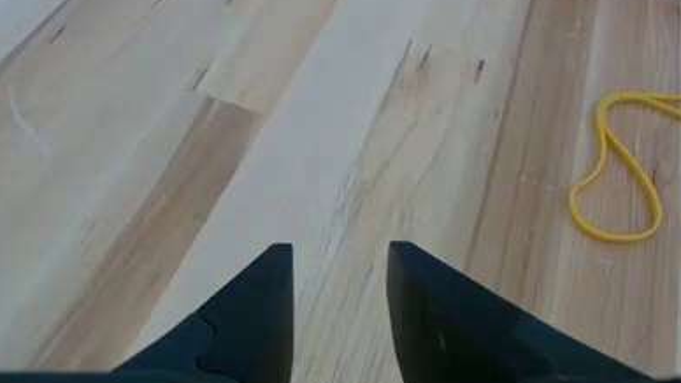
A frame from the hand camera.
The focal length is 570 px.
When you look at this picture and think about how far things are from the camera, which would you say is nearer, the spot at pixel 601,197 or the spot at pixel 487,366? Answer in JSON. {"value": "spot at pixel 487,366"}
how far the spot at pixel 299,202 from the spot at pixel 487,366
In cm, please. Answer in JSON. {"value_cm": 16.4}
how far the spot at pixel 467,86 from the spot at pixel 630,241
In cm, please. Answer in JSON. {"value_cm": 9.7}
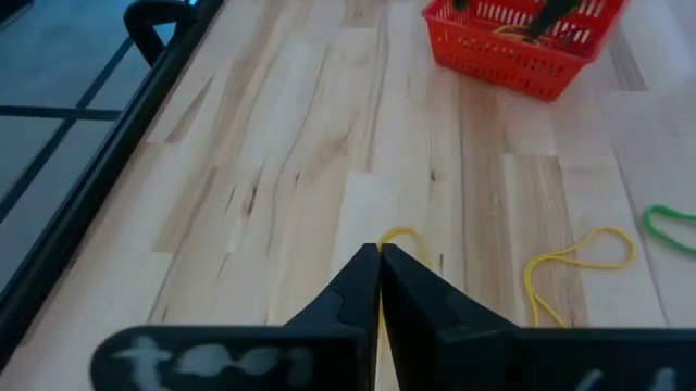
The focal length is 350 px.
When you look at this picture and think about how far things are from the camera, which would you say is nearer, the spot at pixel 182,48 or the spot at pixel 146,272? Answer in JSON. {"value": "spot at pixel 146,272"}
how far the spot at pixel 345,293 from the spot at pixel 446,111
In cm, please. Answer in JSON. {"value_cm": 29.7}
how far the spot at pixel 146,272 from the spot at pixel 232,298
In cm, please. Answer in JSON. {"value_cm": 8.1}
